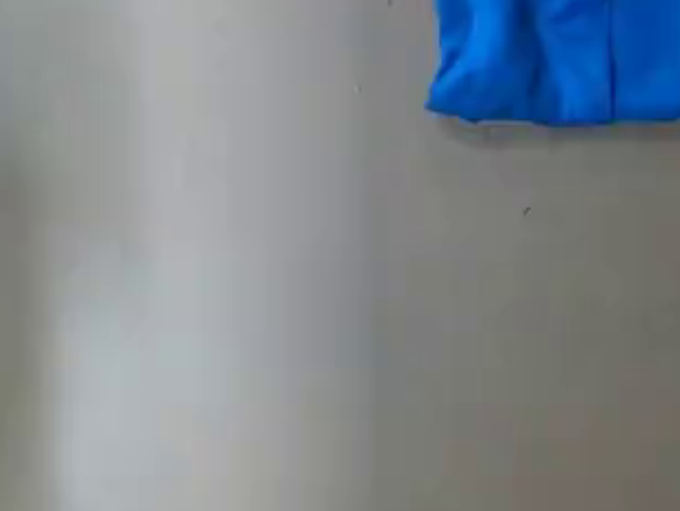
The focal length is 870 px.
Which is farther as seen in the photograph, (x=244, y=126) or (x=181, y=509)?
(x=181, y=509)

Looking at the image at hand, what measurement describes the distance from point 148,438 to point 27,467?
94mm

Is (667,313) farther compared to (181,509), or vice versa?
(181,509)

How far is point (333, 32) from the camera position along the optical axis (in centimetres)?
56.6

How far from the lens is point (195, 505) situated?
2.066 feet

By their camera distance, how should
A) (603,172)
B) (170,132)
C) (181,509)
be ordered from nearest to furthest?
1. (603,172)
2. (170,132)
3. (181,509)

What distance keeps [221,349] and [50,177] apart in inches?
6.30

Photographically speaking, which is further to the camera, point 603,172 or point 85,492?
point 85,492

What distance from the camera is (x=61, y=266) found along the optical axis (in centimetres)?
61.6

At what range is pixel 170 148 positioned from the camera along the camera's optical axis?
0.593m

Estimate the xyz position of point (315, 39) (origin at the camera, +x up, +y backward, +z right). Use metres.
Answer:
(0.136, -0.569, -0.014)

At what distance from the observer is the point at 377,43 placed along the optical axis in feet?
1.849

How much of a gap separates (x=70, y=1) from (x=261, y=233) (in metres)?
0.188

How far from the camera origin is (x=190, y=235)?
0.600 meters

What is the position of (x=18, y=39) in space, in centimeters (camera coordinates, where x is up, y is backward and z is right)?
(13.7, -59.6, -20.4)

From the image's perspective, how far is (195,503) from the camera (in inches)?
24.78

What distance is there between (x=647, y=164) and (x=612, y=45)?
0.078 meters

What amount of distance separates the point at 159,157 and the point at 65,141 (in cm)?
6.3

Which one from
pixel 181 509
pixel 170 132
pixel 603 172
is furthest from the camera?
pixel 181 509

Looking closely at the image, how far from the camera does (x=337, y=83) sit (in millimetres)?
571

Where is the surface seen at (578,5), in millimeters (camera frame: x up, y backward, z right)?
(154, -535, 148)

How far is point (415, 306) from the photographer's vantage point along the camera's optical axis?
58.6cm

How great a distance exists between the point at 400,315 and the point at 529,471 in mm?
145
